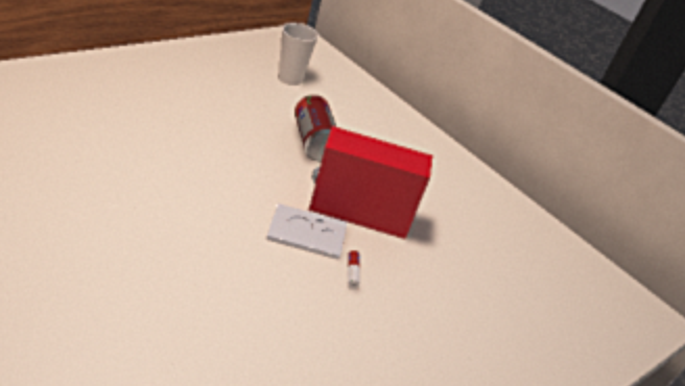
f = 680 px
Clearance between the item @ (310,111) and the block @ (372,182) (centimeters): 7.3
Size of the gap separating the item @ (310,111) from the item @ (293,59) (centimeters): 13.3
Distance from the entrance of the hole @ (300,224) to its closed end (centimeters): 0.3
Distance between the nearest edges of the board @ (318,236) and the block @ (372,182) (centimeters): 1.1
